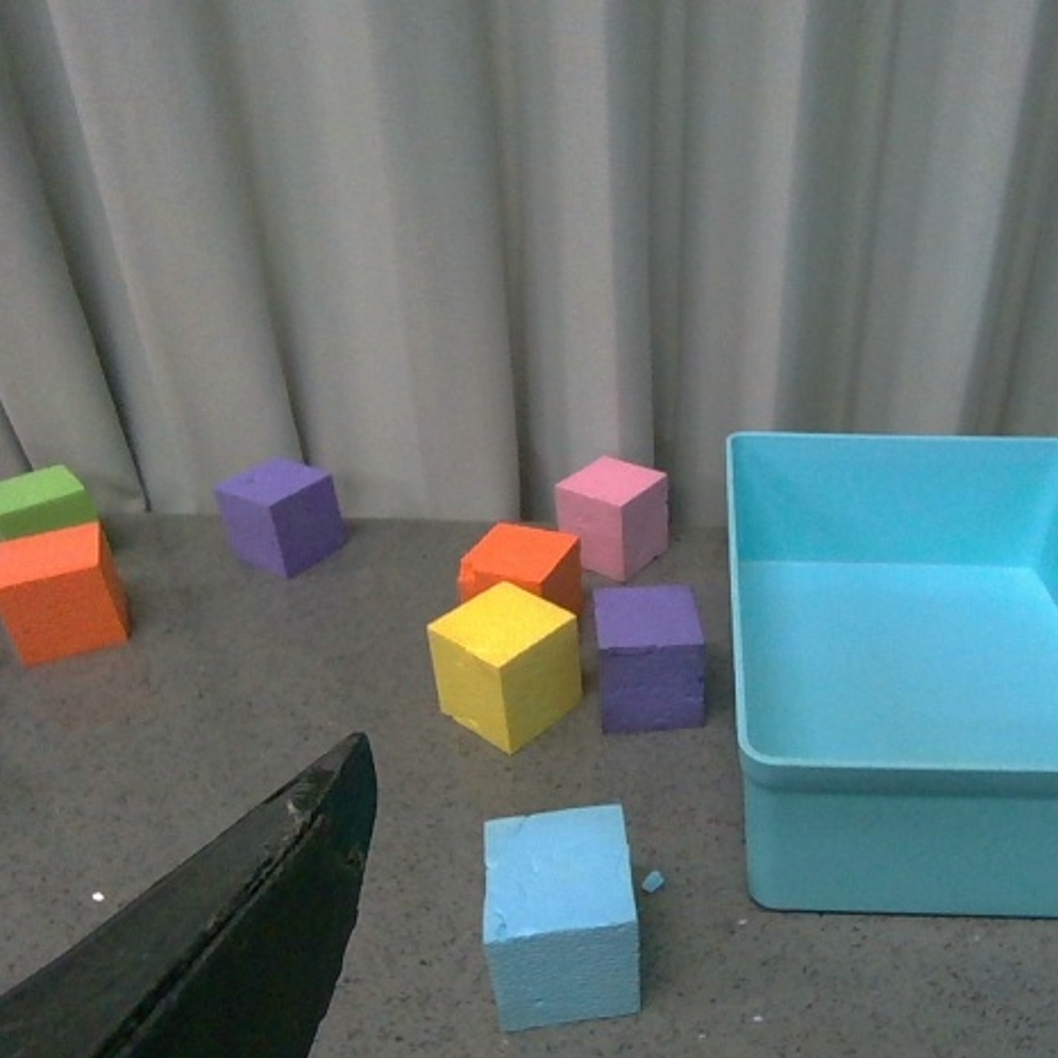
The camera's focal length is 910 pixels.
Please work out how wide the yellow foam cube is.
[1] 0.041 m
[2] 0.080 m
[3] 0.021 m
[4] 0.011 m
[2] 0.080 m
Camera distance of the yellow foam cube?
[1] 0.984 m
[2] 0.477 m
[2] 0.477 m
